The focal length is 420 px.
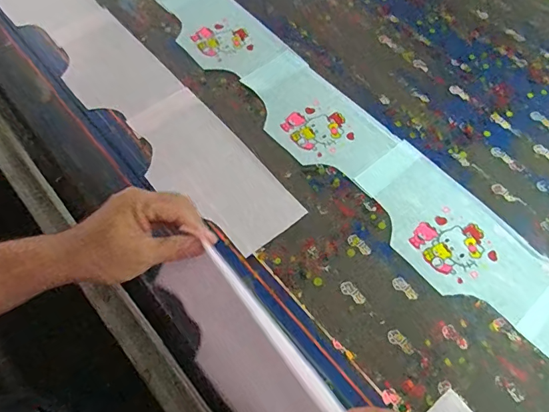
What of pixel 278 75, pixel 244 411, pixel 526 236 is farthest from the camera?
pixel 278 75

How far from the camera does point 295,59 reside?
69.5 centimetres

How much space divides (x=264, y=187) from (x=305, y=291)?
156mm

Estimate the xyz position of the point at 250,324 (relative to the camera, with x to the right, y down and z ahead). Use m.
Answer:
(-0.025, 0.129, 0.465)

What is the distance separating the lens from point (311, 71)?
2.219 feet

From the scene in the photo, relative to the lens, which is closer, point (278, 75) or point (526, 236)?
point (526, 236)

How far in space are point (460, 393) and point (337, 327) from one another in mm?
147

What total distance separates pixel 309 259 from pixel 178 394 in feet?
0.691

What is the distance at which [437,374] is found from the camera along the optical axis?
1.497ft

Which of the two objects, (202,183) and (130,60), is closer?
(202,183)

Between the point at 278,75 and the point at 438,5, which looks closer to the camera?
the point at 278,75

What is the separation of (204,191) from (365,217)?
0.716 feet

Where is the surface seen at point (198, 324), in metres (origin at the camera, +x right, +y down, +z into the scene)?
(-0.082, 0.129, 0.470)

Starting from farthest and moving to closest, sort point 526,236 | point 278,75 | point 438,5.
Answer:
point 438,5 > point 278,75 > point 526,236

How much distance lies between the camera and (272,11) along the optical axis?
75.7 centimetres

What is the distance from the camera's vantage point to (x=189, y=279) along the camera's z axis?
464 mm

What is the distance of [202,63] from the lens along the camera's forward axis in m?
0.692

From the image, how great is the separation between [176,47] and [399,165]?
0.422m

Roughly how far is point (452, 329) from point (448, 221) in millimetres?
139

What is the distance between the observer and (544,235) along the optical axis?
52.5 centimetres

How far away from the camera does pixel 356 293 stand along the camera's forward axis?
504mm

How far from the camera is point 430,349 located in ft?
1.541

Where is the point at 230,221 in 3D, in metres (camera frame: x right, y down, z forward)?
(-0.057, 0.021, 0.566)
